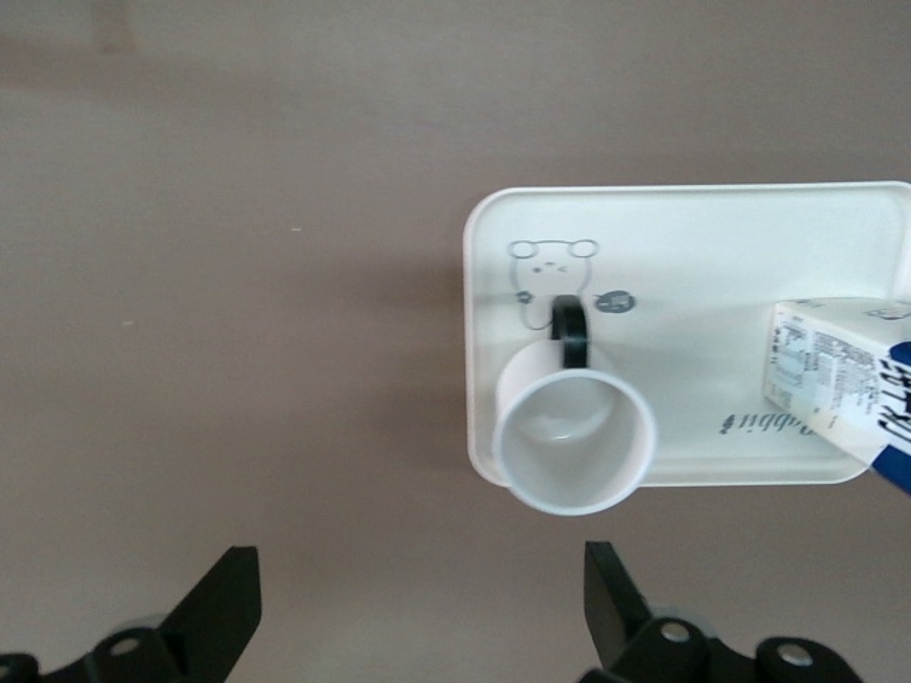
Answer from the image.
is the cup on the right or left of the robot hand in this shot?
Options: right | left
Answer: right
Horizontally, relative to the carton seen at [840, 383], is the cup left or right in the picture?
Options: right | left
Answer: left
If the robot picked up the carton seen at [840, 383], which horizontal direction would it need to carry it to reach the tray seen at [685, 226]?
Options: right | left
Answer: left
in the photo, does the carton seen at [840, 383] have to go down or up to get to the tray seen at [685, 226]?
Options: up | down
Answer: up
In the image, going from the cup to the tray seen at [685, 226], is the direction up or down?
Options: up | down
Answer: up
